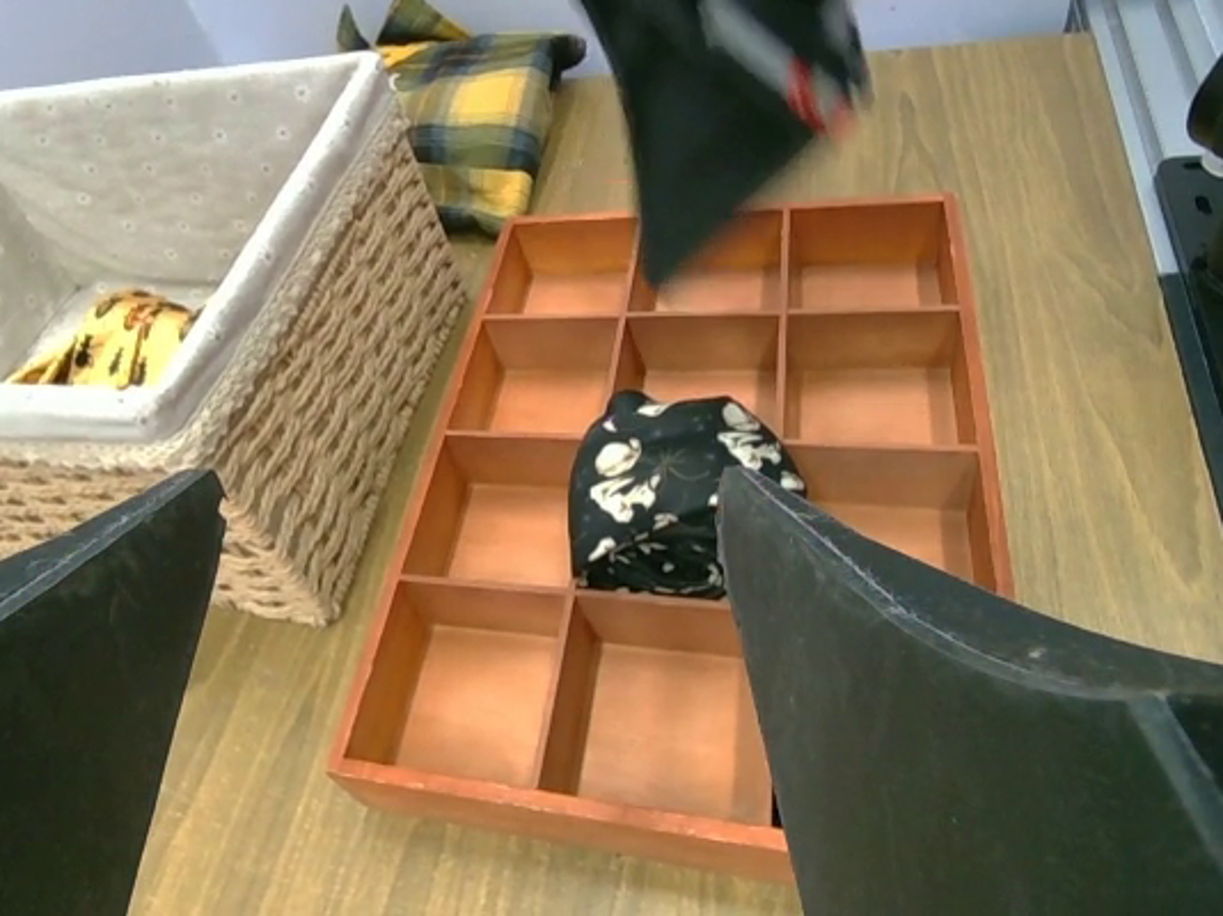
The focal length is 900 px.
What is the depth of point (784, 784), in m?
0.116
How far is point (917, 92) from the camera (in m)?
0.627
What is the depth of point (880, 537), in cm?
41.6
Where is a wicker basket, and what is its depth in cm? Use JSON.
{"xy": [253, 193], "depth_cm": 57.7}
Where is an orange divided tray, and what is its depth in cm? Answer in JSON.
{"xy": [660, 766], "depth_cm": 37.5}
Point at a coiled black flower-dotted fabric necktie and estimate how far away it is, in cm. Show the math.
Location: (649, 468)
Edge pixels: (679, 593), (694, 401)
Span in the image = sqrt((694 - 679)^2 + (593 - 401)^2) = 193 px
Real span ≈ 8.1 cm
Depth = focal length * real span / span in the image = 900 * 8.1 / 193 = 37.8 cm
